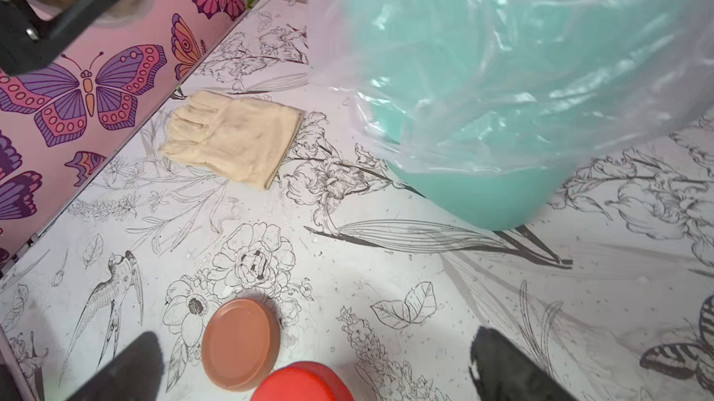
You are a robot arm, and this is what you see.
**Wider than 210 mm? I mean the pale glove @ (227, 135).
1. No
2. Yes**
1

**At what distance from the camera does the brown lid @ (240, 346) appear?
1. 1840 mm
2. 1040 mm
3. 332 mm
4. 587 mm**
3

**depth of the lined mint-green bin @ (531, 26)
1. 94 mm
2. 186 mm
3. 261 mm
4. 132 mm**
4

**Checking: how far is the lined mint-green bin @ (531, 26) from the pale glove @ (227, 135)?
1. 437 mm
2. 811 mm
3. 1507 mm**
1

